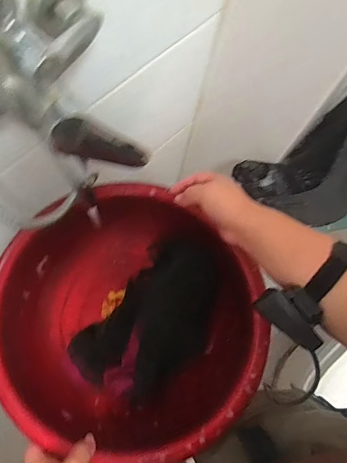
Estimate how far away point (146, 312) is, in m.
0.571
